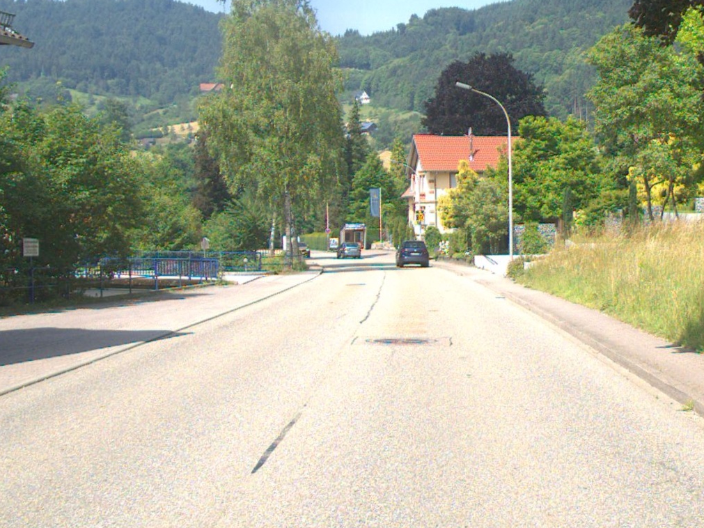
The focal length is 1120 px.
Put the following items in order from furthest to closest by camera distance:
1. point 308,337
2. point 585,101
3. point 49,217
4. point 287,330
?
1. point 585,101
2. point 49,217
3. point 287,330
4. point 308,337

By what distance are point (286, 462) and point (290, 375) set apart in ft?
16.8

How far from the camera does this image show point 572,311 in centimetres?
2260

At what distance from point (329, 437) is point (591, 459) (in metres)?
2.15

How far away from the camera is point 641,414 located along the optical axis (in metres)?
9.66

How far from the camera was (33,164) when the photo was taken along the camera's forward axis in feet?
102

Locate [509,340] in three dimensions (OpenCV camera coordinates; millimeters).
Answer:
(2452, 1135, 17409)

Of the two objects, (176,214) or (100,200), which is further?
(176,214)

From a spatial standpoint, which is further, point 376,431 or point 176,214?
point 176,214

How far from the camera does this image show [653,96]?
124 feet

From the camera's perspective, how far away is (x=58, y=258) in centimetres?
3491

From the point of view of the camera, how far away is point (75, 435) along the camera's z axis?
31.5ft

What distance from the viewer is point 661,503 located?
6469 millimetres

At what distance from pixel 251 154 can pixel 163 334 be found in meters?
40.2

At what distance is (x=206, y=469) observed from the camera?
770cm

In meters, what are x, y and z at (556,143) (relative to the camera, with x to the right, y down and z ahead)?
(13.49, -7.61, 73.18)

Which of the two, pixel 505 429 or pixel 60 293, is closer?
pixel 505 429

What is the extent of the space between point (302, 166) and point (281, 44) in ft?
22.0

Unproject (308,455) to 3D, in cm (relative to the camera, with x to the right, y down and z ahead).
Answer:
(-30, 129, 807)

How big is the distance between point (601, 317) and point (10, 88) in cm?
1831

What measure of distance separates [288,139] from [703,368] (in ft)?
161

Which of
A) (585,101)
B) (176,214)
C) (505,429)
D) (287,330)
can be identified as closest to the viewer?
(505,429)

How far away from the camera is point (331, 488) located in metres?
7.24
